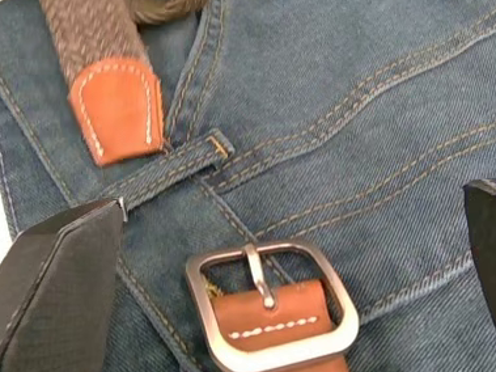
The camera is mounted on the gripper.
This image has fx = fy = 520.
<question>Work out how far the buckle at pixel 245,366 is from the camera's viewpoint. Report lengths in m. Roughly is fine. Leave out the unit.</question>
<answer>0.12</answer>
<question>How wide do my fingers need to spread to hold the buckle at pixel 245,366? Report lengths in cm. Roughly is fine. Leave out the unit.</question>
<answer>4</answer>
